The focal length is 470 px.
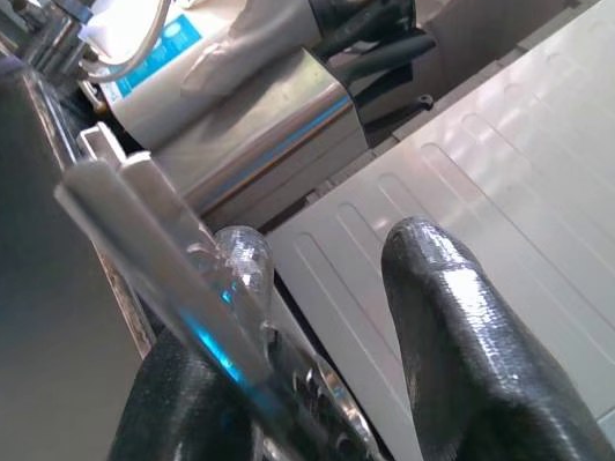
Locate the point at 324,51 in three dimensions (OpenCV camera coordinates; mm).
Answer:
(17, -189, 479)

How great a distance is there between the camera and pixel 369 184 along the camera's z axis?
74.8cm

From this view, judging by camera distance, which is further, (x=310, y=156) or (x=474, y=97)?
(x=474, y=97)

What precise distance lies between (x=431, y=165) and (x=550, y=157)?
6.86 inches

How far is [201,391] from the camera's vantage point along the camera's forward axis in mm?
63

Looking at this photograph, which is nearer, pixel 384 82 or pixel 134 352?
pixel 134 352

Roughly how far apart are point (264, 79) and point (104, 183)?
441mm

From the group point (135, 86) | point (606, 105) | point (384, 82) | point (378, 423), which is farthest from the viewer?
point (606, 105)

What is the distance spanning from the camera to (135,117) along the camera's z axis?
46.2 centimetres

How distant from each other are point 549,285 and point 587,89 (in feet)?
1.070

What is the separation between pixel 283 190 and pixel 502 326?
435 millimetres

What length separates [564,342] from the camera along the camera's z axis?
0.613 meters

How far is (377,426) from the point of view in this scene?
2.059ft

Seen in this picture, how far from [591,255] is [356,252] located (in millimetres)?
325

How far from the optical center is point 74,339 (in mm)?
307

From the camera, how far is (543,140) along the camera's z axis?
27.88 inches

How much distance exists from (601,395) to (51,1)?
706 mm

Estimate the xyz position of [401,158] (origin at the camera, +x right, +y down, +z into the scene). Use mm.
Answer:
(153, -117, 750)

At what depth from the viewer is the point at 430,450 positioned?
6.9cm

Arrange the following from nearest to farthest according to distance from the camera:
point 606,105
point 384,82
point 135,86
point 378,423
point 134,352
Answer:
point 134,352, point 135,86, point 384,82, point 378,423, point 606,105

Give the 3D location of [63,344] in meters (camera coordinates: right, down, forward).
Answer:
(-0.167, 0.078, 0.308)

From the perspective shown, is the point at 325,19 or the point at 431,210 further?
the point at 431,210

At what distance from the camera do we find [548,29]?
2.592ft
